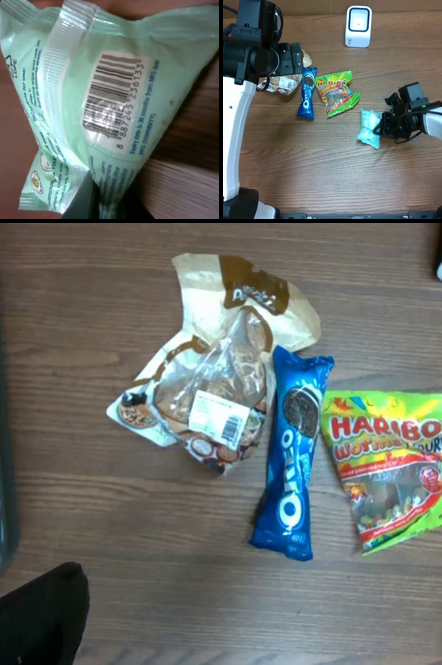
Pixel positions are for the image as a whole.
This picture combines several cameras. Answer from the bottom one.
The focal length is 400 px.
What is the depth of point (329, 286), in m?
0.416
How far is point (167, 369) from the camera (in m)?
0.380
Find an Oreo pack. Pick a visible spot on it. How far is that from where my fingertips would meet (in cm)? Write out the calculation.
Where the fingertips would meet: pixel (274, 586), depth ≈ 9.5 cm
Oreo pack: pixel (292, 457), depth ≈ 36.2 cm
Ahead = object depth - fingertip depth = 36.2 - 9.5 = 26.7 cm
Right of the fingertips ≈ 1.3 cm
Down from the fingertips ≈ -2.3 cm
Total distance = √(ahead² + right² + down²) = √(26.7² + 1.3² + (-2.3)²) = 26.8 cm
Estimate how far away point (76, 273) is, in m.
0.401
